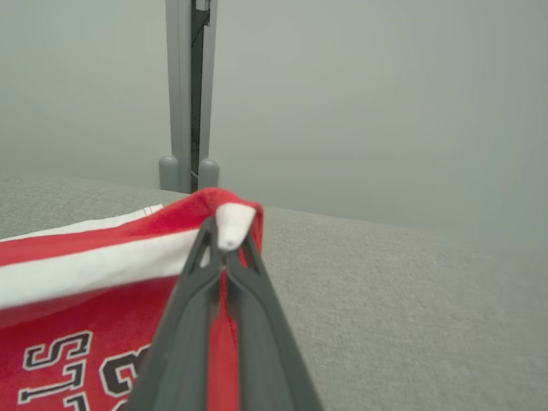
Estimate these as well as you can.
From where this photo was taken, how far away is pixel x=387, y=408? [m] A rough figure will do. 0.18 m.
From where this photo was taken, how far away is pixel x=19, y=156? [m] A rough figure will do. 0.57 m.
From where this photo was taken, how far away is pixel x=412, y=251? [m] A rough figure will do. 0.30 m.
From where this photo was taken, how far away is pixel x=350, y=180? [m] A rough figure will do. 0.62 m.
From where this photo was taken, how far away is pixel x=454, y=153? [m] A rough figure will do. 0.58 m.
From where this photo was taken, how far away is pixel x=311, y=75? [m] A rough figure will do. 0.51 m.
